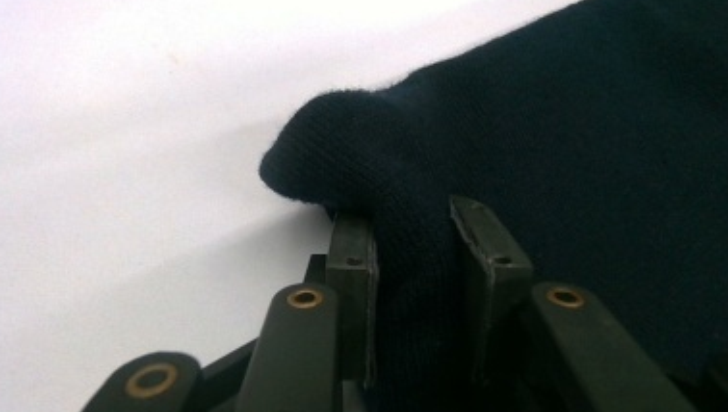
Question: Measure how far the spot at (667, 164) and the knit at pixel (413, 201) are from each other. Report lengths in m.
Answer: 0.088 m

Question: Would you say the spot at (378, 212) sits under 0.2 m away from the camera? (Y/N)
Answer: Y

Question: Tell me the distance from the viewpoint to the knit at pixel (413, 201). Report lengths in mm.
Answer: 90 mm

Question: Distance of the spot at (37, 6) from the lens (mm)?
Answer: 140 mm

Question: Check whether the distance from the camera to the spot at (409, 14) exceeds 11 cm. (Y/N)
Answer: Y

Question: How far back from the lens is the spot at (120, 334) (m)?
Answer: 0.097 m

